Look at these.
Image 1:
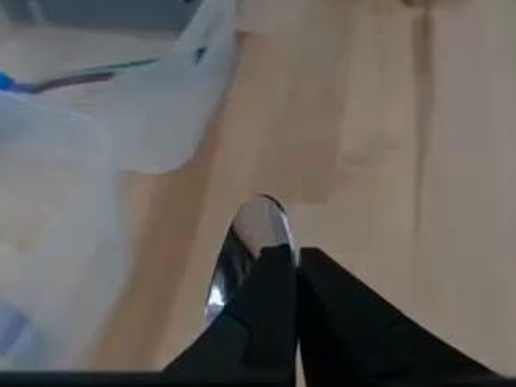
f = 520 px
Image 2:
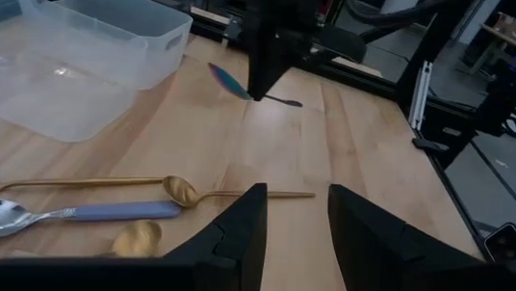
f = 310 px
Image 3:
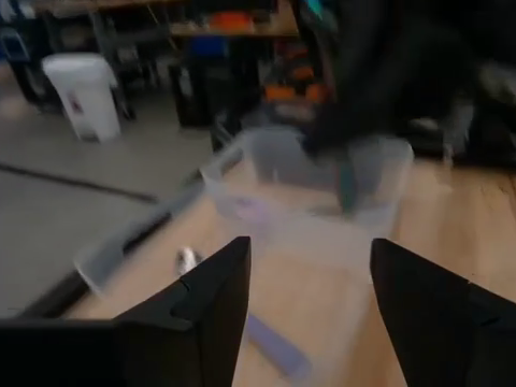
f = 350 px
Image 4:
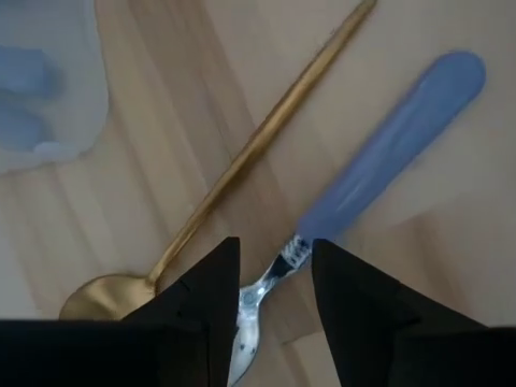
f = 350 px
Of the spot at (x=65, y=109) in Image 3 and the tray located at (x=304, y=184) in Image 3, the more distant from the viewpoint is the spot at (x=65, y=109) in Image 3.
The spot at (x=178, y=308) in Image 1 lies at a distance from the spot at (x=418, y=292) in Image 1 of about 0.117 m.
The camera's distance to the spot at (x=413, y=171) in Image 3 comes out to 0.478 m.
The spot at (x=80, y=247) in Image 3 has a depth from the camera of 1.744 m.
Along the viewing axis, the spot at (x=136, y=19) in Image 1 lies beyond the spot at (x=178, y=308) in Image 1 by 0.125 m.
